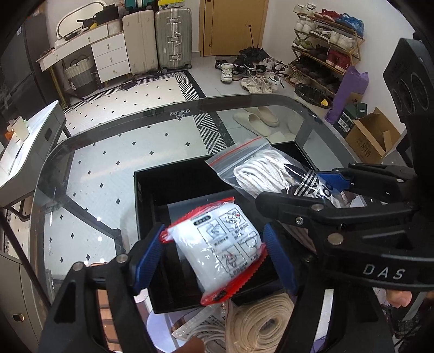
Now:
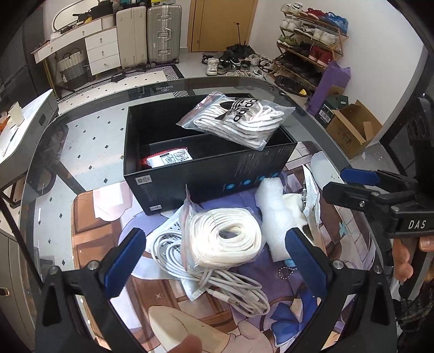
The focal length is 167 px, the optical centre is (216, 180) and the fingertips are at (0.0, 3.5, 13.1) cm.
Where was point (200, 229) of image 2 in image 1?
[240, 331]
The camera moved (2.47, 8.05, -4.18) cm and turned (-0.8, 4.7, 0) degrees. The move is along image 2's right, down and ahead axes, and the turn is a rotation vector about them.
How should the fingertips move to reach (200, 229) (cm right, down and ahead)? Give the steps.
Same point in image 1: (240, 331)
Lens distortion: too large to triangulate
Depth by eye ≈ 13.7 cm
Right of the camera ≈ -1.3 cm
Down from the camera ≈ 4.2 cm
From the fingertips = (right, down, depth) - fingertips = (-1.3, 4.2, 13.7) - (0.0, 3.5, 13.1) = (-1.3, 0.7, 0.6) cm
If I closed now, would that point be between the fingertips? yes
